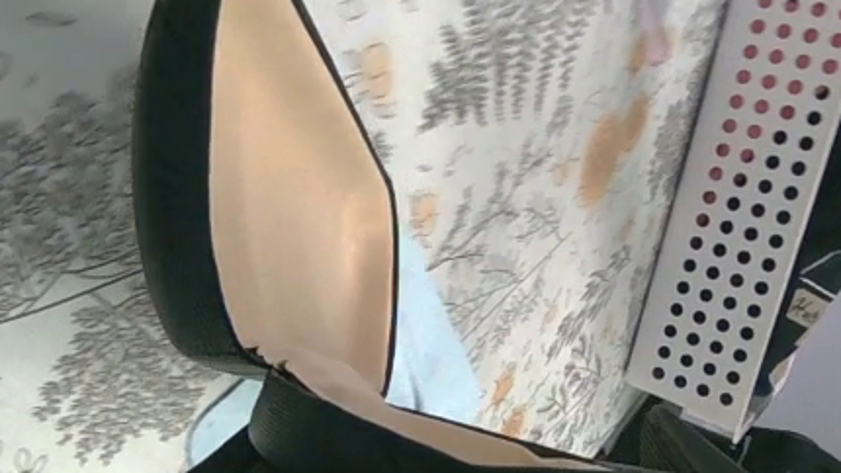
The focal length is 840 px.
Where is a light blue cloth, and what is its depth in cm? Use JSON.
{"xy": [433, 382], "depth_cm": 32.4}
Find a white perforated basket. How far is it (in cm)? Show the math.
Position in the image: (795, 36)
Edges: (684, 169), (809, 209)
Span in the image = √((809 − 684)² + (209 − 169)²) = 131 px
Real span ≈ 7.9 cm
Distance = focal length × real span ÷ span in the image = 840 × 7.9 ÷ 131 = 50.7 cm
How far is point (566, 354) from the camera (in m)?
0.452
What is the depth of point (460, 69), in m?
0.270
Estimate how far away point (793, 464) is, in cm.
58.5
